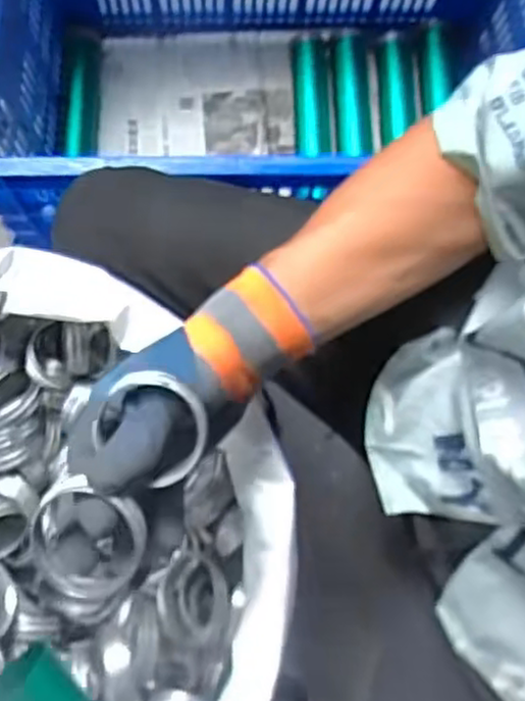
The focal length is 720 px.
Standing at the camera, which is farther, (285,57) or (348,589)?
(285,57)

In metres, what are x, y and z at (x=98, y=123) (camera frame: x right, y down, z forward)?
(-0.240, -0.329, 0.998)

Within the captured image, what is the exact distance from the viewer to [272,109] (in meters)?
1.02

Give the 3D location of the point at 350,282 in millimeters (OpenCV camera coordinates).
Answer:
(52, -43, 439)

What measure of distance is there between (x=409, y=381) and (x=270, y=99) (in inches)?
25.48

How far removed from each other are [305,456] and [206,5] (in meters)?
0.63

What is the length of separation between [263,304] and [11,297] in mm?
194

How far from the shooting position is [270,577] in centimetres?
49.1

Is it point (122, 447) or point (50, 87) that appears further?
point (50, 87)

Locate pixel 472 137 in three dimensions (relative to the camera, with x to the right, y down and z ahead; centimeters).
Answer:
(12.2, -12.5, 42.0)

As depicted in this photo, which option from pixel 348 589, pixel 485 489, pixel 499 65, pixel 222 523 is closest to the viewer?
pixel 499 65

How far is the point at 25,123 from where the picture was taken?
823 mm

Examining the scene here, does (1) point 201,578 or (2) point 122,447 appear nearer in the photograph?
(2) point 122,447

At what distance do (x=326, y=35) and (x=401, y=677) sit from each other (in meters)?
0.84

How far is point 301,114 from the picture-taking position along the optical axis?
99.9cm

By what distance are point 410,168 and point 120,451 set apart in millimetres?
238

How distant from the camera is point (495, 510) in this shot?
18.71 inches

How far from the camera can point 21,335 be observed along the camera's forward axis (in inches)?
23.08

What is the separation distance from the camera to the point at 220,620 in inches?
21.61

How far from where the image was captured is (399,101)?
1017mm

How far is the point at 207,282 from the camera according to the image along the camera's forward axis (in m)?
0.54

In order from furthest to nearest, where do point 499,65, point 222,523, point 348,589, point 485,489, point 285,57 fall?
1. point 285,57
2. point 348,589
3. point 222,523
4. point 485,489
5. point 499,65

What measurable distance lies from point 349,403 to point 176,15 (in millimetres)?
689
